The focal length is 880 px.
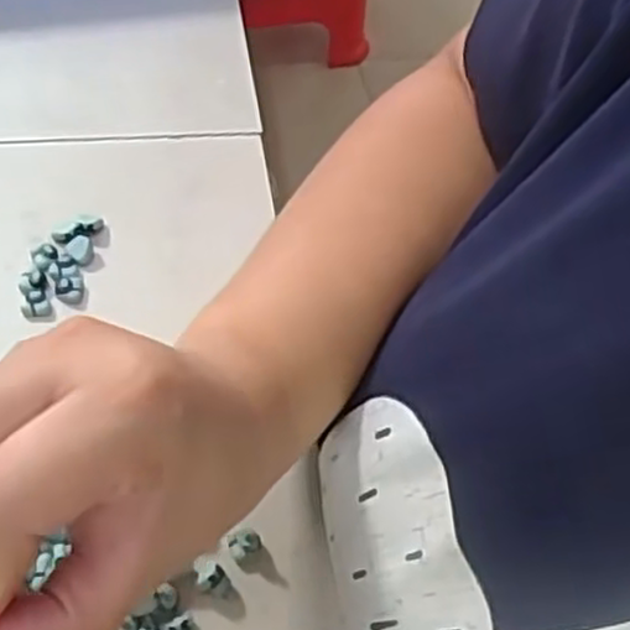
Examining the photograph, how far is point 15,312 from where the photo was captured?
1.188ft

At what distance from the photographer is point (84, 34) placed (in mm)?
477

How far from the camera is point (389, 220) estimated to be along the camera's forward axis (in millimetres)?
310

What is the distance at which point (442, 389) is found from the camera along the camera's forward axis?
9.83 inches

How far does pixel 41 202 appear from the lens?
400 millimetres

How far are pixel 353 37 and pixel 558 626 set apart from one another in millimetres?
1586

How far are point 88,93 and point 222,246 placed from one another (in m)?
0.12

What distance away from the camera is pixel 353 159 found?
1.102 ft

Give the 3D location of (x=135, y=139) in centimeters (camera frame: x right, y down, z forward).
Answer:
(-9.1, -8.8, 43.3)

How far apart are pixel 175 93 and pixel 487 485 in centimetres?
30.0

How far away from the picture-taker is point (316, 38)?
1.65m

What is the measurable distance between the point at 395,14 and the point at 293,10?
0.37 metres

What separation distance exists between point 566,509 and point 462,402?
0.04 metres

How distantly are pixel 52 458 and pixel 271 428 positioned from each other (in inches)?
3.28

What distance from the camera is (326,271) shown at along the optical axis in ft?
0.96

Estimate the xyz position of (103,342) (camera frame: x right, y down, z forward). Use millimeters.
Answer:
(-49, 6, 197)

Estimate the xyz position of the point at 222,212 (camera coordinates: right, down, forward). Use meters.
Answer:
(-0.045, -0.048, 0.408)

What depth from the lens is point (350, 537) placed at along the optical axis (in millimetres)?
267
